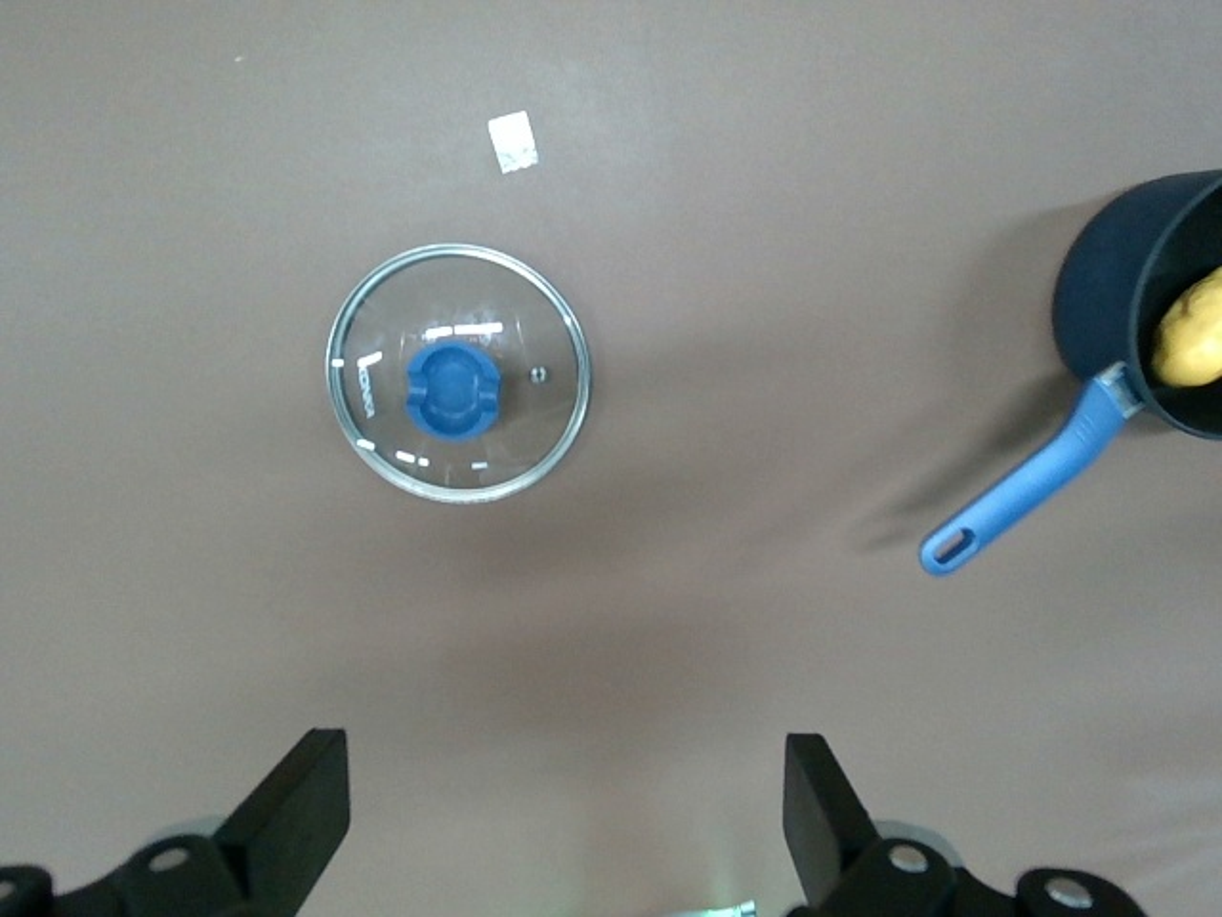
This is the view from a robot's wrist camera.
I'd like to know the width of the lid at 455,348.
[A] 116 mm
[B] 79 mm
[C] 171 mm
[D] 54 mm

[C]

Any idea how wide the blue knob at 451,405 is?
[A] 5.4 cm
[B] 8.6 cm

[A]

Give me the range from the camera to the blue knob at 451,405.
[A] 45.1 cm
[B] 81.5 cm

[A]

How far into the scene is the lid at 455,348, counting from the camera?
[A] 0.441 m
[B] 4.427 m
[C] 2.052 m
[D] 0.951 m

[A]

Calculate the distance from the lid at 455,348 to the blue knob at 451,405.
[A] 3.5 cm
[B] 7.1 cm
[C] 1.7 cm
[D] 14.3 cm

[A]

